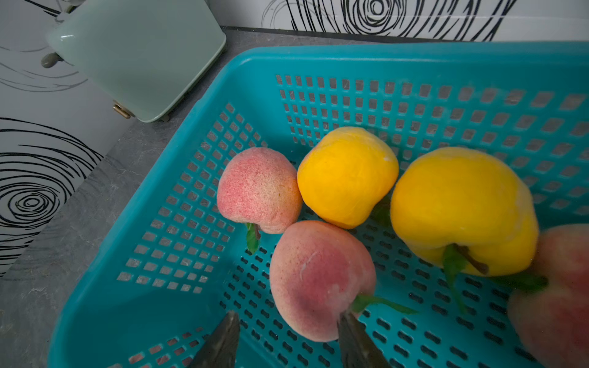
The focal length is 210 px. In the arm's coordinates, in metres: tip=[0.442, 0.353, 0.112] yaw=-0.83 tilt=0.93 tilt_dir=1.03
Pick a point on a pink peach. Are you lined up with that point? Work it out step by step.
Pink peach: at (318, 276)
Going straight down, the gripper lands at: (308, 296)
Gap right in the picture ≈ 0.006 m
Gap up in the picture ≈ 0.009 m
Picture right, in the arm's axes = (cos(yaw), sin(yaw)) = (cos(-0.83), sin(-0.83)) = (0.675, -0.738)
Picture up, in the arm's axes = (-sin(yaw), cos(yaw)) = (0.738, 0.675)
Move = gap right · picture right + gap up · picture up = 0.006 · (0.675, -0.738) + 0.009 · (0.738, 0.675) = (0.011, 0.002) m
Goal = tip + move = (0.442, 0.353) + (0.011, 0.002) = (0.453, 0.355) m
Distance to move = √(0.011² + 0.002²) = 0.011 m
Lined up (within 0.02 m)? 0.011 < 0.02, so yes
